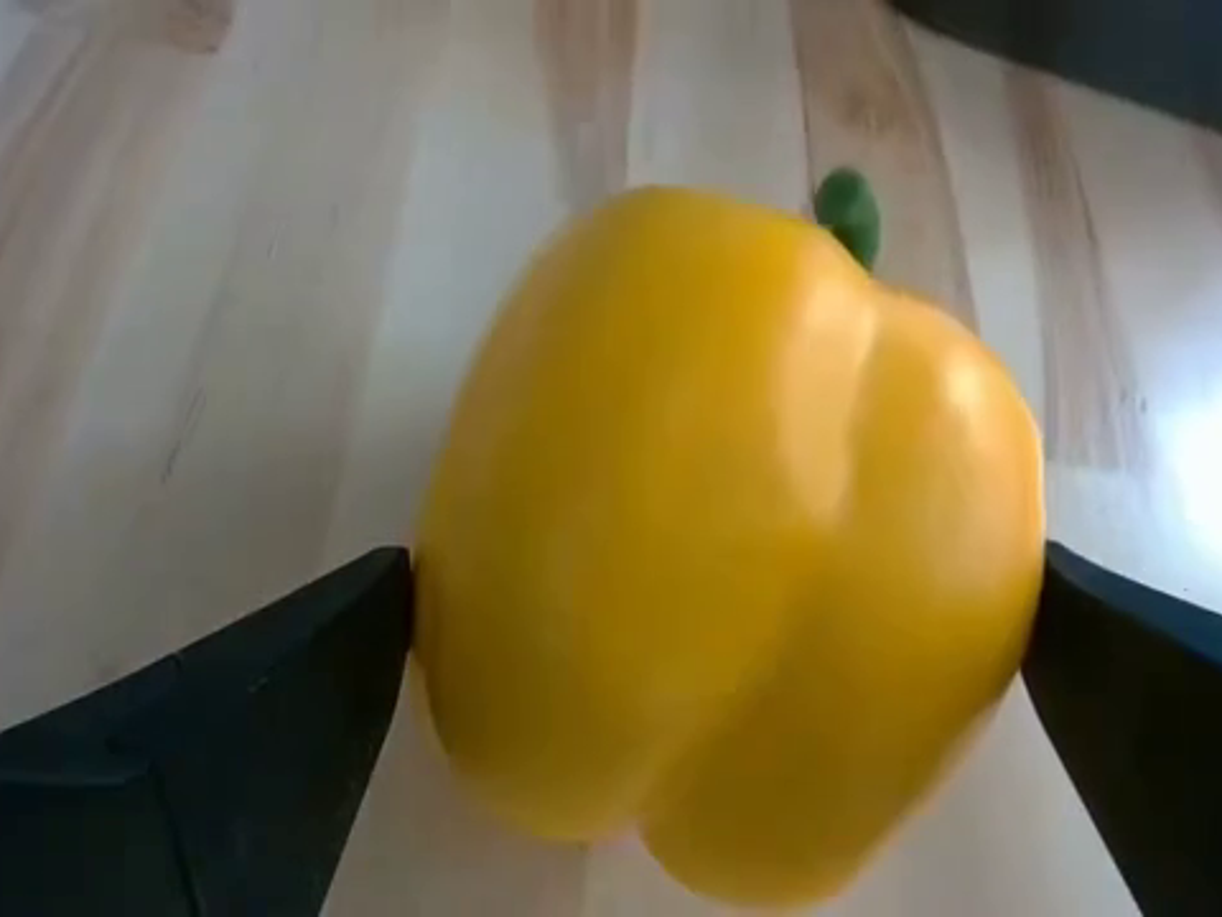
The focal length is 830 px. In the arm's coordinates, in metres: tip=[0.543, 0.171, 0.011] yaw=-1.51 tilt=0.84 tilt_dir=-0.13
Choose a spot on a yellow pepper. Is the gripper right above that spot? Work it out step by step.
Yellow pepper: at (731, 536)
Where the gripper would land: (732, 601)
Gap right in the picture: about -0.011 m
Gap up in the picture: about -0.004 m
Picture right, in the arm's axes = (cos(yaw), sin(yaw)) = (cos(-1.51), sin(-1.51)) = (0.061, -0.998)
Picture up, in the arm's axes = (-sin(yaw), cos(yaw)) = (0.998, 0.061)
Move = gap right * picture right + gap up * picture up = -0.011 * (0.061, -0.998) + (-0.004) * (0.998, 0.061) = (-0.005, 0.011) m
New position = tip + move = (0.543, 0.171) + (-0.005, 0.011) = (0.538, 0.182) m
Distance to move = sqrt((-0.005)^2 + 0.011^2) = 0.012 m
Lined up (within 0.02 m)? 0.012 < 0.02, so yes
